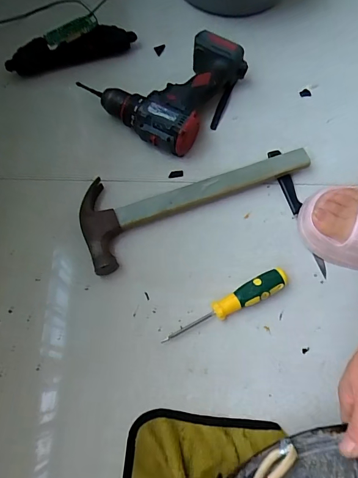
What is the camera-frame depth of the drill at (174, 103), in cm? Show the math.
Edge pixels: (103, 109), (244, 50)
Real size across the view ~ 22.1 cm
Apparent size = sqrt((244 - 103)**2 + (109 - 50)**2) = 153 px
Focal length ~ 360 px
Depth = focal length * real size / apparent size = 360 * 22.1 / 153 = 52.0 cm
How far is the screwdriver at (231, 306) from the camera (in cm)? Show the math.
Edge pixels: (162, 342), (286, 274)
Real size across the view ~ 17.0 cm
Apparent size = sqrt((286 - 162)**2 + (342 - 274)**2) = 141 px
Depth = focal length * real size / apparent size = 360 * 17.0 / 141 = 43.4 cm
